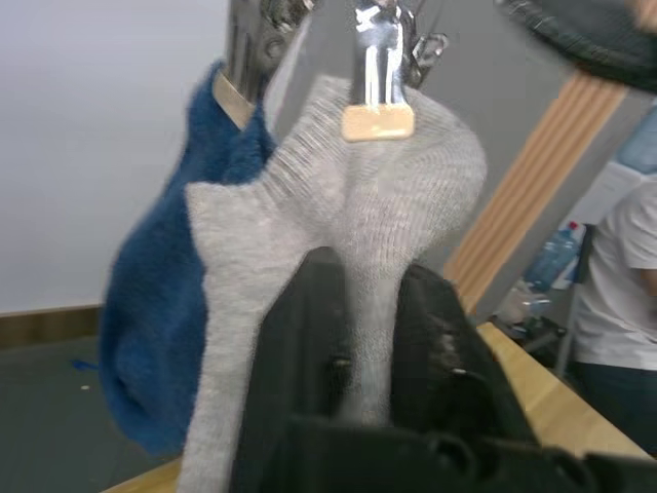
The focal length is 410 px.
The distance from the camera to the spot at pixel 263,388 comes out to 0.063 metres.
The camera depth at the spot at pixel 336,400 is 0.064 metres.
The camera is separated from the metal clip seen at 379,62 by 0.120 metres.
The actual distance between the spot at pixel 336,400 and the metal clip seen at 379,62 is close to 0.098 metres.
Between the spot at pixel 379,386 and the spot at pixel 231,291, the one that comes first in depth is the spot at pixel 379,386.
